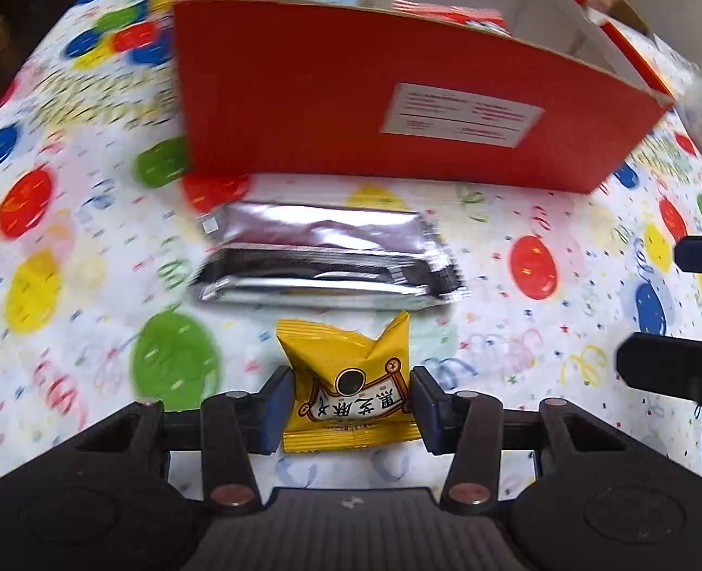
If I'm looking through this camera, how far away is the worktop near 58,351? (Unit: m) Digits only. 0.157
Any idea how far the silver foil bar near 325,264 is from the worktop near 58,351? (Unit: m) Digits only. 0.139
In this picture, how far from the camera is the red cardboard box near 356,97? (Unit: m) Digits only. 0.170
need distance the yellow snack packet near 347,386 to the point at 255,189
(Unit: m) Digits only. 0.123
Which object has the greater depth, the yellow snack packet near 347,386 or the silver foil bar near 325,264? silver foil bar
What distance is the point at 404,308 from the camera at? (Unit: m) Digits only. 0.195
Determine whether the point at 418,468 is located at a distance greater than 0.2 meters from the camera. No
